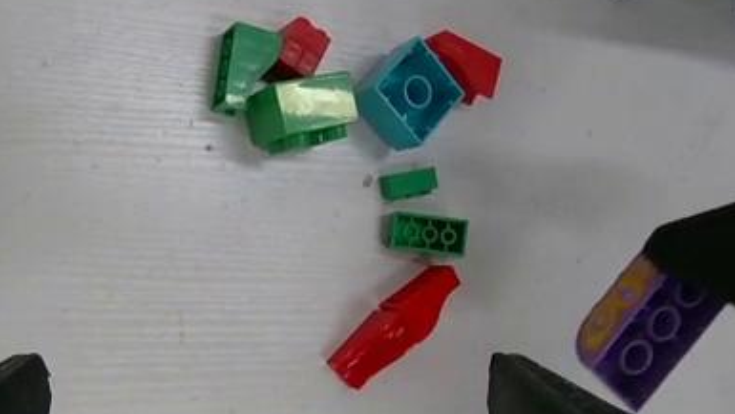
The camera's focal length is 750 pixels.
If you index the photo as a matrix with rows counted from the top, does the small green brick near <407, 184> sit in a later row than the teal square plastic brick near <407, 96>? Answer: Yes
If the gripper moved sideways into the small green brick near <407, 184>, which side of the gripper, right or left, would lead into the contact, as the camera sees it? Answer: Right
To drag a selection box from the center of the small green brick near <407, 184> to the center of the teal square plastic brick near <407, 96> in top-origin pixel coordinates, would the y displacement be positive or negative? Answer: Negative
